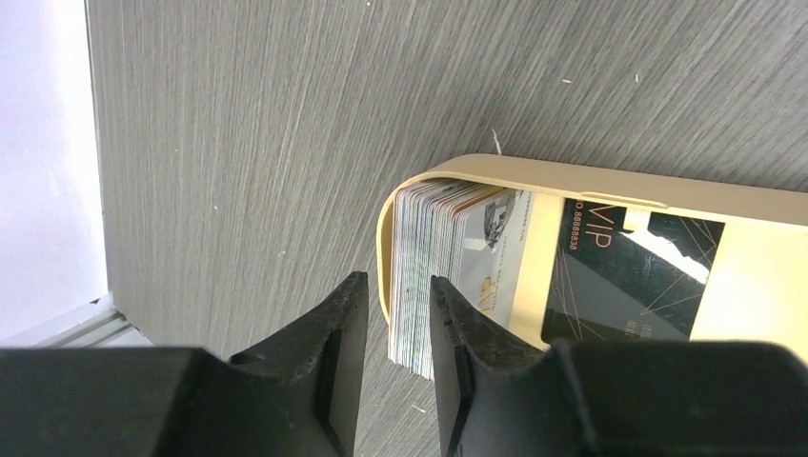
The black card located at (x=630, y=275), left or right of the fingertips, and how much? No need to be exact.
10 cm to the right, more or less.

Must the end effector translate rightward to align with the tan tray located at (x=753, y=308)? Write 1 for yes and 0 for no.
1

